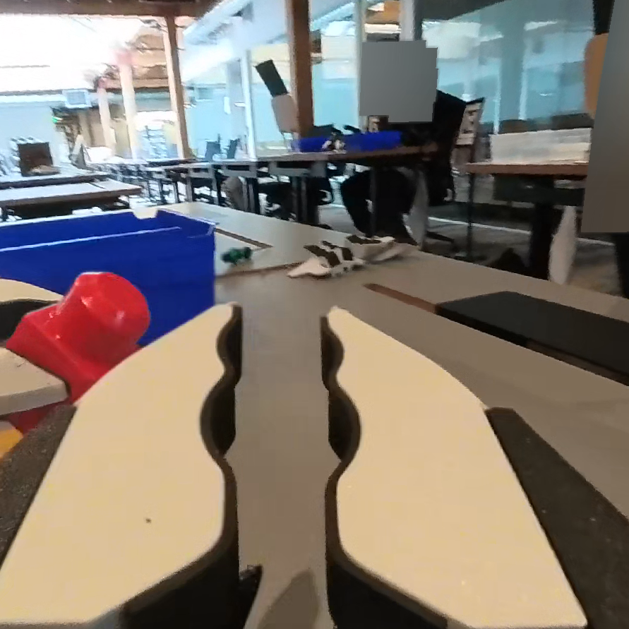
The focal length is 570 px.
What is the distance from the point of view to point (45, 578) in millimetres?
62

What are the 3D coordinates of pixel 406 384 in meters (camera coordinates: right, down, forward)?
(0.015, 0.013, 0.099)

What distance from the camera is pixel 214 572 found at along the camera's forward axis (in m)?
0.066

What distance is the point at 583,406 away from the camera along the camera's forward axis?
0.363m

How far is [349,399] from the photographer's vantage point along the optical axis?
0.095 metres

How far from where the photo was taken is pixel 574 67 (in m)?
4.598

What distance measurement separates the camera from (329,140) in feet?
13.258

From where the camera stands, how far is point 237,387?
0.412 m

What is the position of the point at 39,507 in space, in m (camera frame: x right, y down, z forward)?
(-0.037, 0.026, 0.072)

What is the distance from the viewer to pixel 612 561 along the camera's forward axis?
0.226ft

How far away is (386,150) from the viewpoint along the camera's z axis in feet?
11.303
